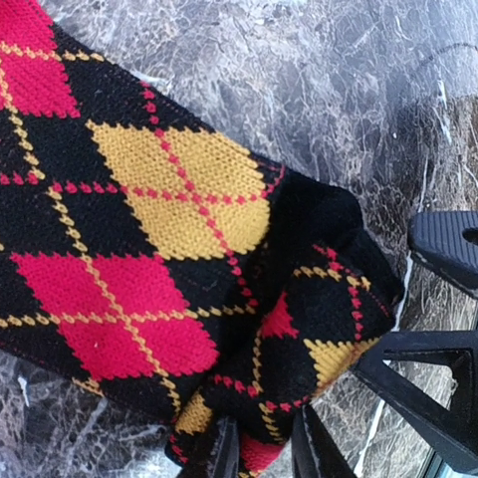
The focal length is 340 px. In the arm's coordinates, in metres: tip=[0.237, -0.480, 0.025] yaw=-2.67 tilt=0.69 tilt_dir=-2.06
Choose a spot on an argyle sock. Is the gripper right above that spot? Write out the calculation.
Argyle sock: pixel (131, 253)
Spot straight below the gripper: (263, 421)
Offset right in the image ≈ -0.032 m
Offset up in the image ≈ 0.051 m
Image right, in the arm's axes = (cos(yaw), sin(yaw)) = (cos(-2.67), sin(-2.67)) = (-0.891, -0.454)
Image up, in the arm's axes = (-sin(yaw), cos(yaw)) = (0.454, -0.891)
Move = offset right * image right + offset up * image up = -0.032 * (-0.891, -0.454) + 0.051 * (0.454, -0.891) = (0.052, -0.031) m
Target = tip + move = (0.237, -0.480) + (0.052, -0.031) = (0.289, -0.511) m
Distance to move = sqrt(0.052^2 + (-0.031)^2) = 0.061 m
Lined up (within 0.02 m)? 0.061 >= 0.02, so no
